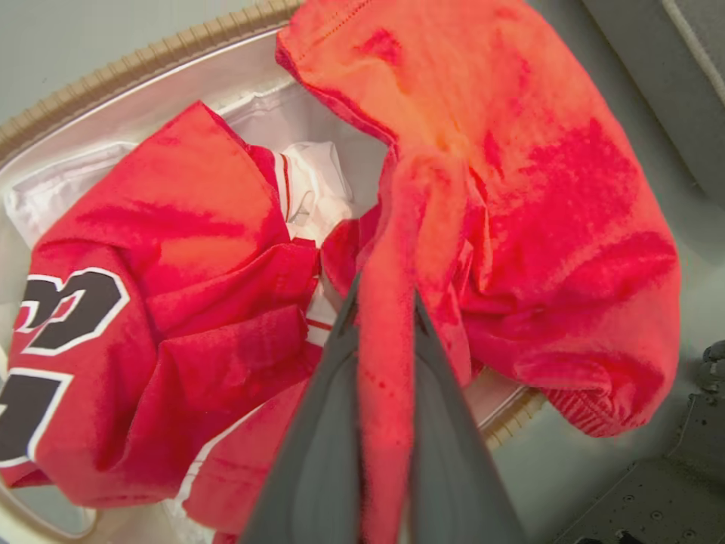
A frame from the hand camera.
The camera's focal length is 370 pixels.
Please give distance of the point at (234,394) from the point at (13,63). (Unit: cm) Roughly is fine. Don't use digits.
thirty-three centimetres
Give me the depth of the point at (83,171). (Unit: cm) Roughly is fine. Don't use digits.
eighteen centimetres
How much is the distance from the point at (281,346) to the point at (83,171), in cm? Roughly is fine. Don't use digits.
thirteen centimetres
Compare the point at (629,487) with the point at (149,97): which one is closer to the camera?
the point at (149,97)
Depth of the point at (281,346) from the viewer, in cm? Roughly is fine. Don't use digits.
nineteen centimetres
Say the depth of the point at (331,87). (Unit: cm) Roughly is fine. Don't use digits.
seventeen centimetres
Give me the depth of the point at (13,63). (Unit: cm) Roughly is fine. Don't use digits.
twenty-eight centimetres
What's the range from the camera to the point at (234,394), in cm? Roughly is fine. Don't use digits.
eighteen centimetres
